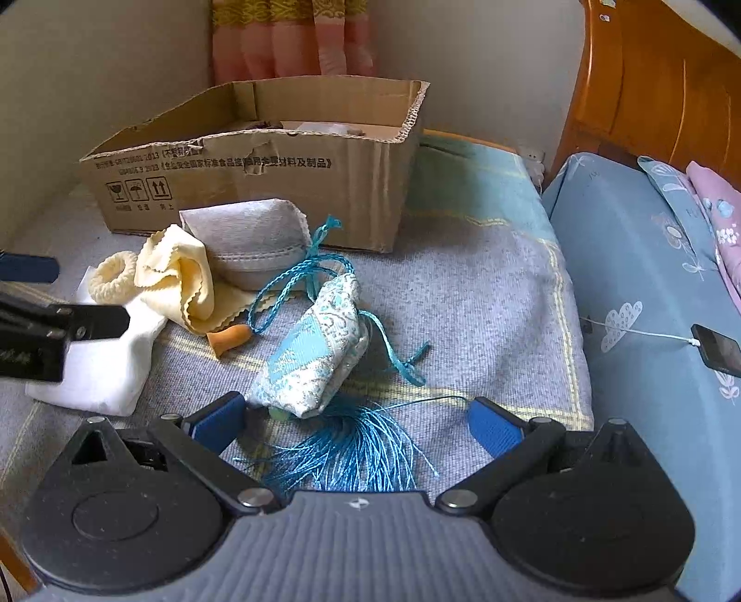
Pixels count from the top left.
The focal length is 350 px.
Planning a pinch grasp: is the blue pouch near (315, 348) narrower than the 60 mm finger gap? Answer: yes
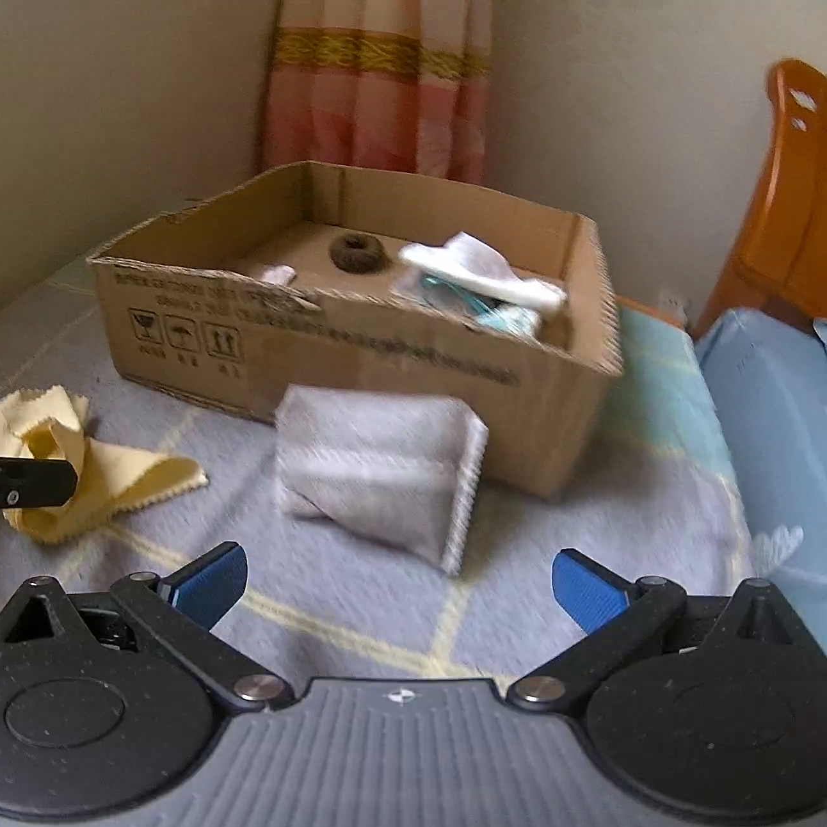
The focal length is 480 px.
Planning a pinch grasp: is the grey fabric pouch near (378, 474) narrower than the 30 mm finger gap? Answer: no
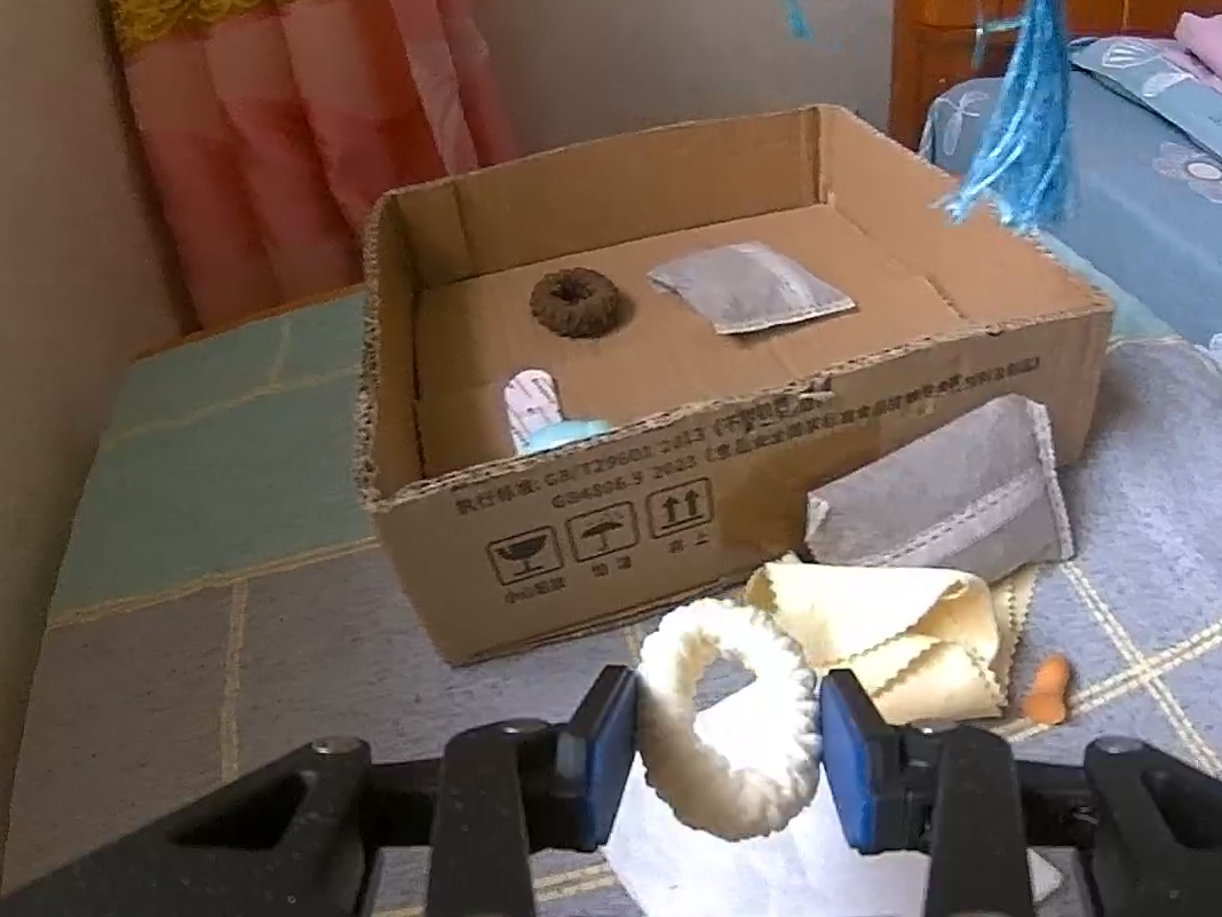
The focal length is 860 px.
Planning a pinch grasp: is the brown scrunchie near (572, 301) narrower than the 90 mm finger gap? Answer: yes
